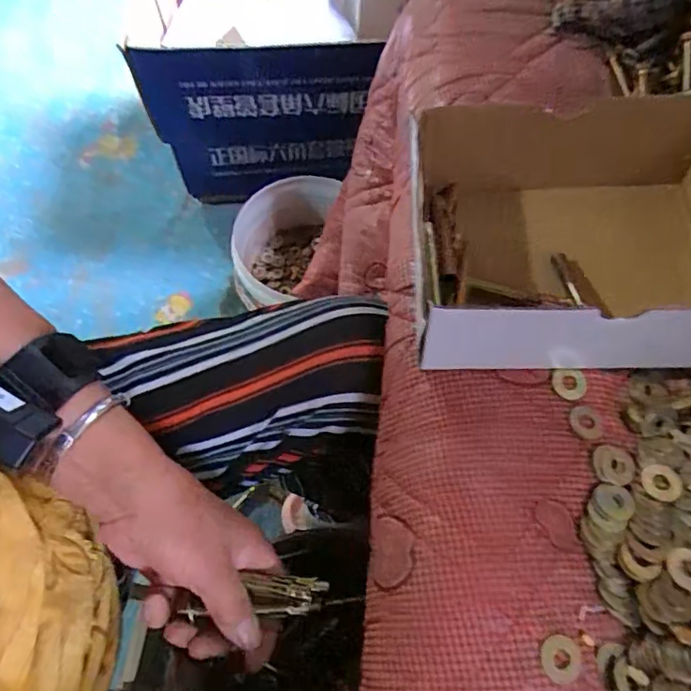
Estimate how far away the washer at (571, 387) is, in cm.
31.1
